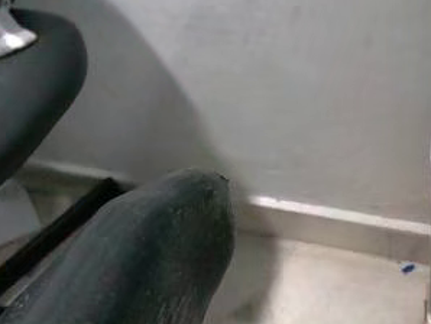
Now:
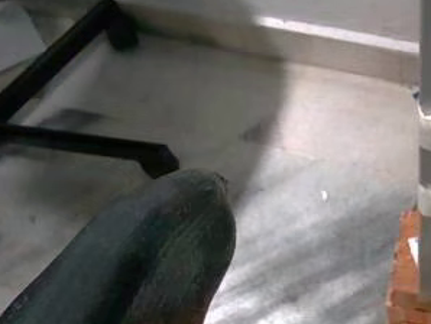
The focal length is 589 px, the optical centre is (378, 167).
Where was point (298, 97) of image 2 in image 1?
[289, 274]
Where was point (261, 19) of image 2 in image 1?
[255, 199]
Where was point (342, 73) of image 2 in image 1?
[332, 248]
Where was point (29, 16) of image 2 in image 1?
[28, 195]
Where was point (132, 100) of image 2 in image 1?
hidden
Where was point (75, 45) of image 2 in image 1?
[73, 225]
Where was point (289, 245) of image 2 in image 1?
out of view
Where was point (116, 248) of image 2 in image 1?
on the gripper
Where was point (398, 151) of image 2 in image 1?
out of view
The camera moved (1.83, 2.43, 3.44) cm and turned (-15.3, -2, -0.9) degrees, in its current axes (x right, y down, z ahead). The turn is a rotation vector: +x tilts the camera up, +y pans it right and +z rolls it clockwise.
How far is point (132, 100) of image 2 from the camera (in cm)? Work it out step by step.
Match in image 1: hidden, so can't triangulate
Depth by eye ≈ 99.9 cm
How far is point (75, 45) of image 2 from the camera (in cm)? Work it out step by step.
Match in image 1: (73, 225)
Lens distortion: small
With the camera's turn undone = (73, 225) rotated by (15.3, 2, 0.9) degrees = (96, 62)
Disparity in x = 96 - 75 = 21 px
Pixels from centre = 96 - 378 = -282 px
Depth = (focal length · move right - pixels from centre · move ahead) / disparity = (589 · 1.83 - (-282) · 3.44) / 21 = (1077.87 - (-970.08)) / 21 = 2047.95 / 21 = 97.5 cm
